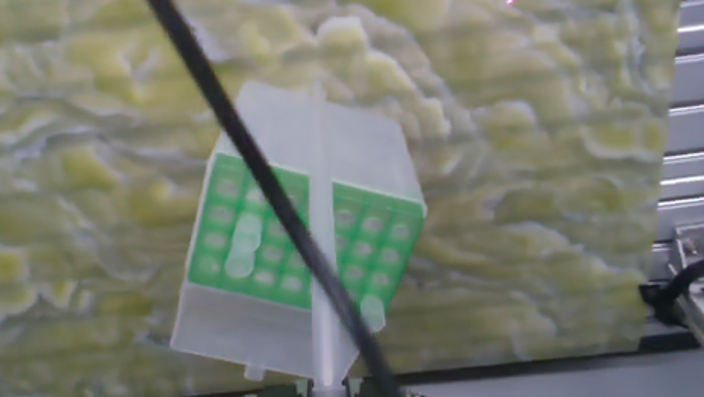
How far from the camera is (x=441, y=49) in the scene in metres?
0.472

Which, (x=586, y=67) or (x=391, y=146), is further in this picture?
(x=586, y=67)

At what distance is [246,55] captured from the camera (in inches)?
18.51

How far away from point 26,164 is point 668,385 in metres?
0.682

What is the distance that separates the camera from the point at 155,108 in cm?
48.4

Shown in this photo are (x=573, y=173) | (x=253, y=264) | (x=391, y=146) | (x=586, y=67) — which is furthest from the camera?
(x=573, y=173)

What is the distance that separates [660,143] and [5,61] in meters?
0.469

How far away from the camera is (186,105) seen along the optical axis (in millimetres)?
483

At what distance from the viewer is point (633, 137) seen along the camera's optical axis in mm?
509

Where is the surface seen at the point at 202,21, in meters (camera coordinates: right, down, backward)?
(-0.100, -0.118, -0.458)

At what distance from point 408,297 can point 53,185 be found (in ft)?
0.967

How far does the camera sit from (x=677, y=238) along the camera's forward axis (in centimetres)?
55.3

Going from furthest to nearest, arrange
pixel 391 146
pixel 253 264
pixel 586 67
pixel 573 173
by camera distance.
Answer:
pixel 573 173, pixel 586 67, pixel 391 146, pixel 253 264

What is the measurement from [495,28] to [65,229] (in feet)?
1.159

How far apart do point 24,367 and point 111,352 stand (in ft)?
0.258

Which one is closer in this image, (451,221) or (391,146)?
(391,146)

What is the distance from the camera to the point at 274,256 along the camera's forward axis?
0.390 meters

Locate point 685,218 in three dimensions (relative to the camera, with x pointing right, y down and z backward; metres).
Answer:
(0.265, 0.016, -0.551)

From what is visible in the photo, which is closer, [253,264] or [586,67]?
[253,264]

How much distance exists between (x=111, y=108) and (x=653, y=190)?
0.409m

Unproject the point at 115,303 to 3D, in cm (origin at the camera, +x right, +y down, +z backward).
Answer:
(-19.6, 8.8, -56.7)

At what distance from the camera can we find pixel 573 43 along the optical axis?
472mm

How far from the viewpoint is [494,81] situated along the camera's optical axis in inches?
19.07
